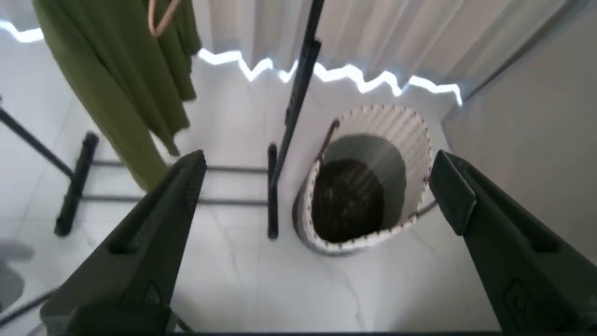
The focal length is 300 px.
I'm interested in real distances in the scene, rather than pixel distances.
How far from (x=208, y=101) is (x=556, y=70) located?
1.362 meters

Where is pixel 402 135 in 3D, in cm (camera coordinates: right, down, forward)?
(36.2, -9.6, 101.2)

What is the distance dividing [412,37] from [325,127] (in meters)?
0.564

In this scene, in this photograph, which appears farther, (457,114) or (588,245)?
(457,114)

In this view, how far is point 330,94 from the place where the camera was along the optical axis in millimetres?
1484

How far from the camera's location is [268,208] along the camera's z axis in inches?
45.93

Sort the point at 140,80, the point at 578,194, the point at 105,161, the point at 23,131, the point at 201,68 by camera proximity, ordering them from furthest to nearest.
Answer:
the point at 201,68
the point at 105,161
the point at 578,194
the point at 23,131
the point at 140,80

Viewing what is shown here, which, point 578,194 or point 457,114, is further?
point 457,114

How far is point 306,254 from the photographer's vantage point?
3.663 feet

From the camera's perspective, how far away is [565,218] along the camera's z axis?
0.996m

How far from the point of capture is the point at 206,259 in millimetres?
1061

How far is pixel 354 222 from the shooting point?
1.171 metres

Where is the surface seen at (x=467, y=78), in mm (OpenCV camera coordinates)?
(910, -447, 1572)

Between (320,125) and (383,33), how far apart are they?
492 mm

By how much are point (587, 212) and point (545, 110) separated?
38.4 centimetres

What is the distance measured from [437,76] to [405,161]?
2.664 ft

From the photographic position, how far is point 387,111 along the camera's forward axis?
946mm

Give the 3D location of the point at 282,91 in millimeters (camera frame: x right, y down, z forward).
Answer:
(-61, -351, 1448)

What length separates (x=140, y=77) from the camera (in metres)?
0.577

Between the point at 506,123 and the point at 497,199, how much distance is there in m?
1.353

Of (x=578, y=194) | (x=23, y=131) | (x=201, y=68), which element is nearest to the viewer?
(x=23, y=131)

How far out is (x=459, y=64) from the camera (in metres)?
1.508

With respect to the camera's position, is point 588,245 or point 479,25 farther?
point 479,25
